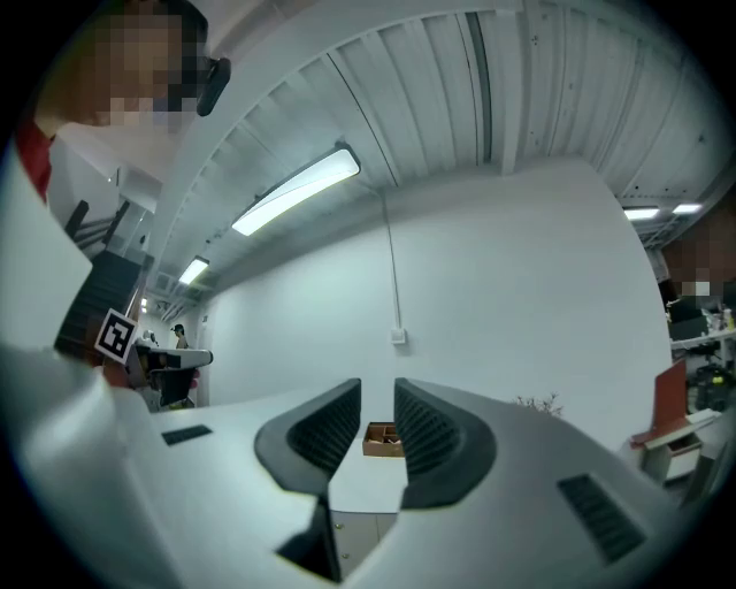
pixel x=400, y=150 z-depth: 1.080 metres.
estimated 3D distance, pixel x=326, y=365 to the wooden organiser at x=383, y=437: 0.648 metres.
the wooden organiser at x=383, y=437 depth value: 0.705 metres.
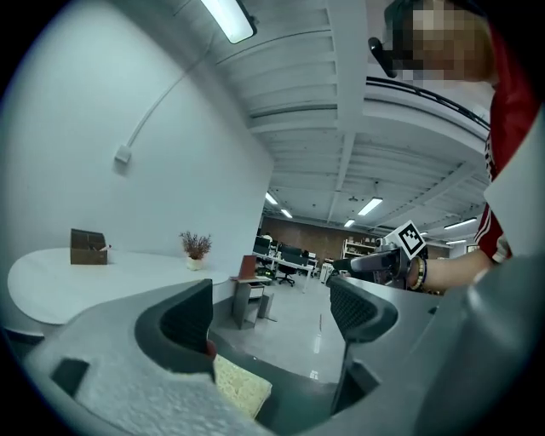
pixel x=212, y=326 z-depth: 1.311 metres.
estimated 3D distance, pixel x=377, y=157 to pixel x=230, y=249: 2.583 metres.
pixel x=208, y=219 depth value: 1.227 metres.
